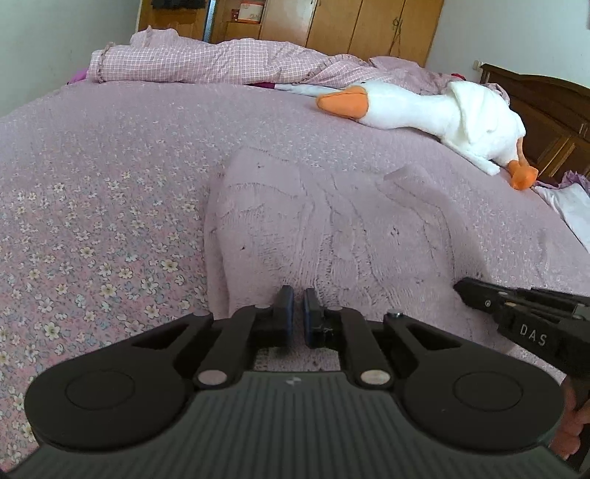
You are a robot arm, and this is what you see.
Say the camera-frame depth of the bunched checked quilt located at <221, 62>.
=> Around 65 centimeters
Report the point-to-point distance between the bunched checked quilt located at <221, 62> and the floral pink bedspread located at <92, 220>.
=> Around 66 centimeters
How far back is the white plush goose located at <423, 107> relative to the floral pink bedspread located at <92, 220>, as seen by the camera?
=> Around 45 centimeters
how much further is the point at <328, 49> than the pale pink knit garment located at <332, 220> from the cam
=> Around 198 centimeters
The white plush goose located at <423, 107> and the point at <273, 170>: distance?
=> Around 64 centimeters
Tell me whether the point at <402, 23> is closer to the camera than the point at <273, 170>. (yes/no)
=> No
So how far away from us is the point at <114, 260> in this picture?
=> Around 17 centimeters
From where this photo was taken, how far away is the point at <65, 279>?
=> Around 14 centimeters
